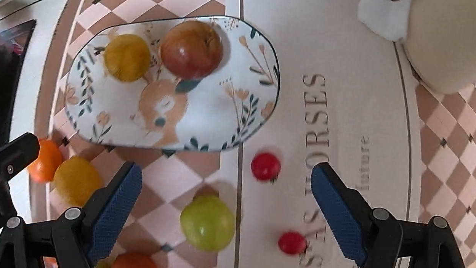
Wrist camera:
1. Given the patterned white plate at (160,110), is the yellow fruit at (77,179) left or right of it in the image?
Left.
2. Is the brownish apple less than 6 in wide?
Yes.
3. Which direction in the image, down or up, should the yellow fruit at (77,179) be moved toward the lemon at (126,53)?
Up.
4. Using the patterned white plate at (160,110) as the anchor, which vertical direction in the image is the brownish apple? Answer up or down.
Up.
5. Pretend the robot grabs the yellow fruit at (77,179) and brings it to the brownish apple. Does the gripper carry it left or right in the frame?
Right.
